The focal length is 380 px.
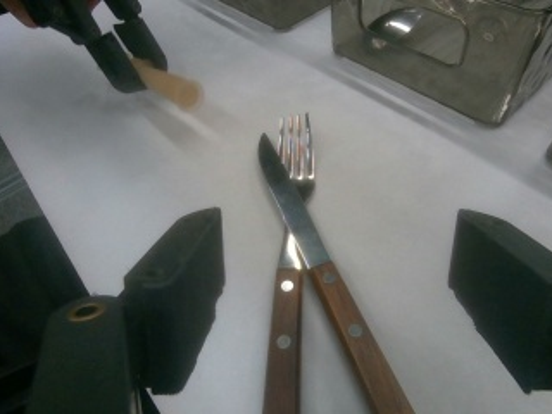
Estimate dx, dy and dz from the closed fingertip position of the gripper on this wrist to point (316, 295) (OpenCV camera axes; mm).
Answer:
(3, 37, 70)

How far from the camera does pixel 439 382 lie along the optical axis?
0.151m

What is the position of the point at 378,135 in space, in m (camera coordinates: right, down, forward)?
(0.068, -0.048, 0.245)

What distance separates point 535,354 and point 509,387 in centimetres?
10.4

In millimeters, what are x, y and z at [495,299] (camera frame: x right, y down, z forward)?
(48, 20, 77)

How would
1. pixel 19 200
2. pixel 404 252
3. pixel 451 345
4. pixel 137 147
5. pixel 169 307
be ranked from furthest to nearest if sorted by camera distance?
1. pixel 19 200
2. pixel 137 147
3. pixel 404 252
4. pixel 451 345
5. pixel 169 307

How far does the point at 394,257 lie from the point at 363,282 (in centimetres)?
2.2

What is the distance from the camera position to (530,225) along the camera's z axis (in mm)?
189

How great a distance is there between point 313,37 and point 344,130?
0.413 ft

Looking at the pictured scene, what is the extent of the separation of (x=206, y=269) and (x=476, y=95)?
214 millimetres

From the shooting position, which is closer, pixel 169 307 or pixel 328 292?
pixel 169 307

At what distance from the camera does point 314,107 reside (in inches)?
10.67

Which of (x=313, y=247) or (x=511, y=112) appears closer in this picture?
(x=313, y=247)

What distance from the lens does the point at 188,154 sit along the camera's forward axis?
0.849 feet

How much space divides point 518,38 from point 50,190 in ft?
0.959

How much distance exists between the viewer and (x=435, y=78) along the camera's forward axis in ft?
0.793

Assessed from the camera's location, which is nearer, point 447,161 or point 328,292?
point 328,292

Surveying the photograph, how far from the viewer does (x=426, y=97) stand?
0.261 m

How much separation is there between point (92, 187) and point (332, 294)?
0.174 metres

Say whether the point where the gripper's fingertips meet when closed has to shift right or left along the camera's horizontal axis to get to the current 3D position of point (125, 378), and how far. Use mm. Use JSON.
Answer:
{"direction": "left", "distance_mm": 38}

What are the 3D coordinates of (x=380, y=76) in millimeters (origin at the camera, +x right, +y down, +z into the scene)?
(81, -100, 283)

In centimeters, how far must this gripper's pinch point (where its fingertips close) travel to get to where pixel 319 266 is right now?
7.3

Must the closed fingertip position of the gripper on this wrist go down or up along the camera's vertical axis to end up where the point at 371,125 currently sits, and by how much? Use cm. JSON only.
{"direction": "up", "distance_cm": 6.2}

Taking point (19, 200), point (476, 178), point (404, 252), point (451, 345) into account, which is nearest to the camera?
point (451, 345)

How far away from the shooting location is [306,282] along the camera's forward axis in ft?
0.611

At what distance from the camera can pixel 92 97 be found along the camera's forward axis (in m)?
0.316

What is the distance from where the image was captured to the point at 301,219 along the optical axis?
0.203 meters
